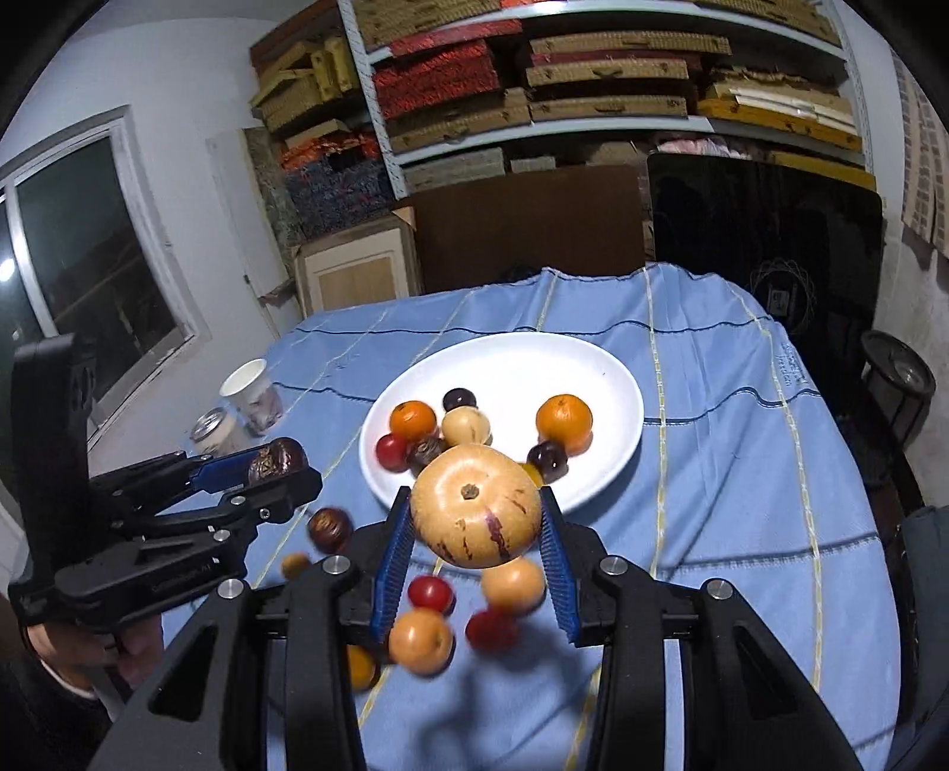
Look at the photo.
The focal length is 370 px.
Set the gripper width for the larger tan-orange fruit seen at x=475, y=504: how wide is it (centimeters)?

3.7 centimeters

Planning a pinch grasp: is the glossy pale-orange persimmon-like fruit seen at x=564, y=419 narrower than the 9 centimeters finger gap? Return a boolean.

True

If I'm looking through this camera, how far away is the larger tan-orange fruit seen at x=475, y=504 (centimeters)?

10.2 centimeters

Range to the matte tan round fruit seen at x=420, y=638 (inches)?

7.0 inches

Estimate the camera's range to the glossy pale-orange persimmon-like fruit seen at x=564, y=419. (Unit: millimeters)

285 millimeters

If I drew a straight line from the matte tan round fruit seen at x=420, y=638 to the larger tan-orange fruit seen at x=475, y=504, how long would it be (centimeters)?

13.6 centimeters

